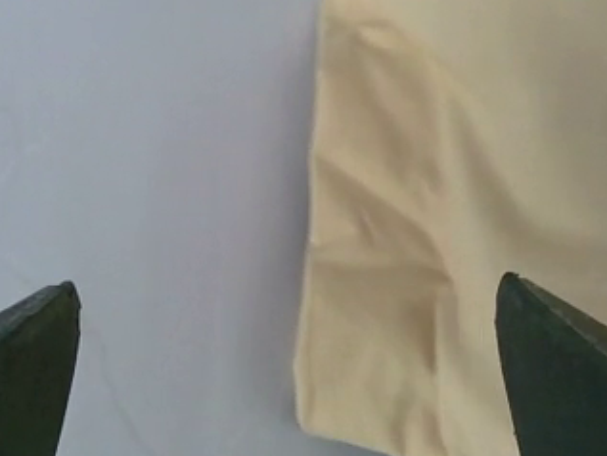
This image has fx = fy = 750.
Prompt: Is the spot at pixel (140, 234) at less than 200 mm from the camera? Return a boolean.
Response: false

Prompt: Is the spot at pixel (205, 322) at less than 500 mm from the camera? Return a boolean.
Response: true

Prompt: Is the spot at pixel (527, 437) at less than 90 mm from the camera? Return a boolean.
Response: false

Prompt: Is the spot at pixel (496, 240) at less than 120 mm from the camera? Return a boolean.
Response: false

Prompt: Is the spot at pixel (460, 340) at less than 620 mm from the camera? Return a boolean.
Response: true

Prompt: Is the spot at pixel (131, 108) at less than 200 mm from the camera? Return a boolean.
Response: false

